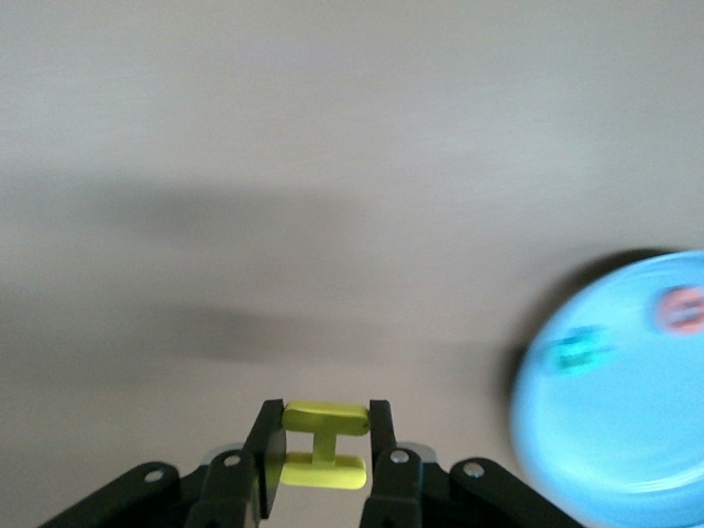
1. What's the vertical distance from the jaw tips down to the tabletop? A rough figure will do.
12 centimetres.
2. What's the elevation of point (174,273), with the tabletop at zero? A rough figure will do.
0 centimetres.
